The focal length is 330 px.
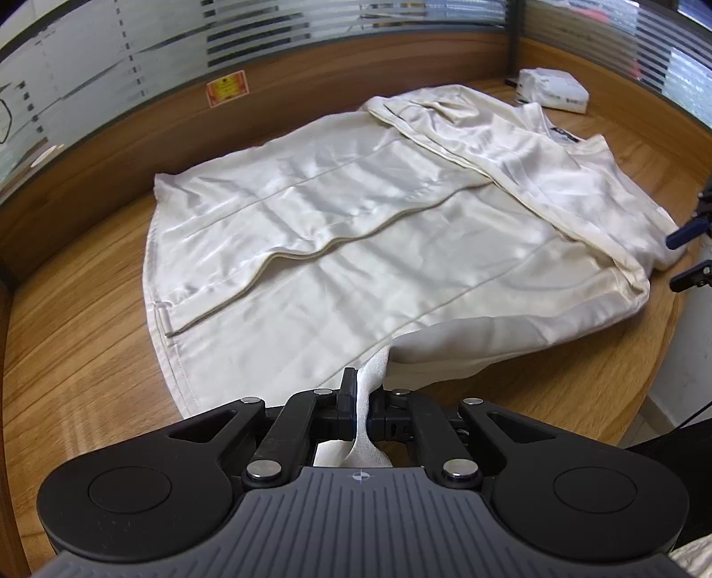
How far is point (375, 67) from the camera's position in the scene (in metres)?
0.49

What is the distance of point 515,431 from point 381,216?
26.8 centimetres

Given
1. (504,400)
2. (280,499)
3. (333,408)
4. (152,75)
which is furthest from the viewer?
(152,75)

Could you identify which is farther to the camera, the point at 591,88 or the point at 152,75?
the point at 591,88

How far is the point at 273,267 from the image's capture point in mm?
293

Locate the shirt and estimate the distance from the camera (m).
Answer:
[356,231], 0.311 m

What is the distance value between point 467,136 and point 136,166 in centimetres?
48.7

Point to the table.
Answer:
[80,347]

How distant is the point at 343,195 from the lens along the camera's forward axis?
1.154ft

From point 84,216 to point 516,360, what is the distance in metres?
0.58

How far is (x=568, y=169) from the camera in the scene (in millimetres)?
370

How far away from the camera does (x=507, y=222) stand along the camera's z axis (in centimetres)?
31.4

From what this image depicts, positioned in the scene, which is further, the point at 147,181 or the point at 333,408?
the point at 147,181

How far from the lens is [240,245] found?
0.31 metres

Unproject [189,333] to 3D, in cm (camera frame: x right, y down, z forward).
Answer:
(-14.9, 3.3, 25.5)

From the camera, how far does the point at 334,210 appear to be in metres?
0.34

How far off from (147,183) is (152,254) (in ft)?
0.57

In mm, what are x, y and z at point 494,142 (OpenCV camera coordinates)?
(190, -221, 413)

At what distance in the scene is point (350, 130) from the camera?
447 mm
